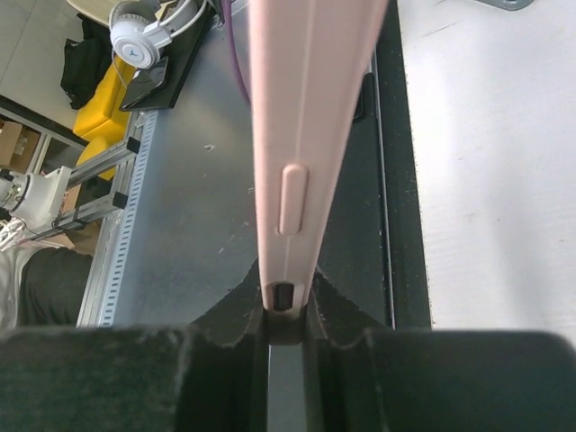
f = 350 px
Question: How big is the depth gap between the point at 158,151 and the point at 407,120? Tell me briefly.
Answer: Around 0.294 metres deeper.

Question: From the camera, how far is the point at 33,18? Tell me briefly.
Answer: Roughly 2.317 metres from the viewpoint.

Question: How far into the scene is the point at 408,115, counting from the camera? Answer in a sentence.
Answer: The depth is 0.377 metres.

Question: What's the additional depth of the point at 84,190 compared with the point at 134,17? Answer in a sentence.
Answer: It's 0.141 metres farther away.

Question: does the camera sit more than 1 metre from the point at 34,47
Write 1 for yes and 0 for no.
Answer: 1

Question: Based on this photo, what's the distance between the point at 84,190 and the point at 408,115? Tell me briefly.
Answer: Roughly 0.770 metres in a straight line.

